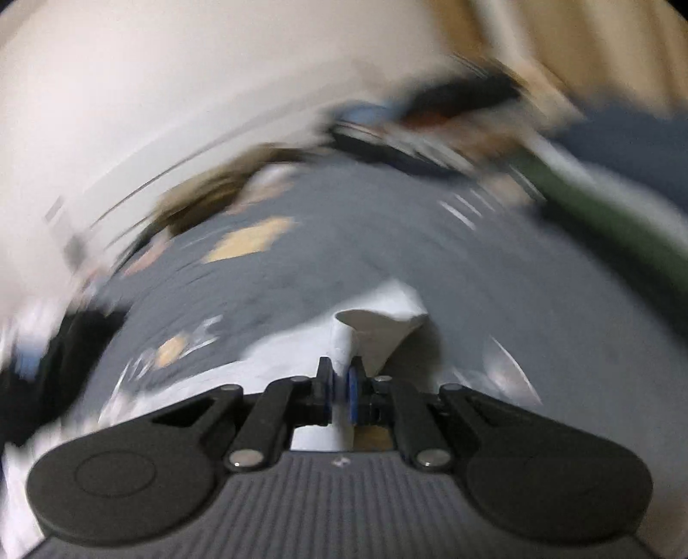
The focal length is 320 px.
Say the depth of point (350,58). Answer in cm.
136.8 centimetres

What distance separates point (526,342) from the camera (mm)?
207 millimetres

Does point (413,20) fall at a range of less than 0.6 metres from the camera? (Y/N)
N

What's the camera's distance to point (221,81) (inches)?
52.9 inches

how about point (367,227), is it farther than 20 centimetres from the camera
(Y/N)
Y

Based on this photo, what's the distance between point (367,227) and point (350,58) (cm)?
139.2 centimetres

